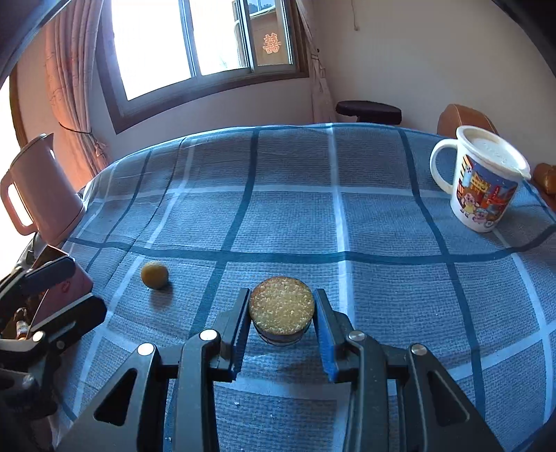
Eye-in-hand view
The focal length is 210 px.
Prompt: Please report the distance between the lens and the spot at [376, 99]. Give it in centimeters.
Response: 168.8

Prompt: depth of the spot at [189, 229]
Give it in centimeters.
Response: 21.8

Prompt: Which of the spot at [201, 295] and the spot at [180, 244] is the camera farther from?
Response: spot at [180, 244]

Prompt: Camera distance of the spot at [110, 341]? Give it in centimeters.
Response: 12.8

Prompt: The spot at [295, 415]: more than 5 cm from the lens or not? (Y/N)
Response: Y

Prompt: What is the distance between the camera and the spot at [230, 386]? Give it in centimeters.
Response: 10.8

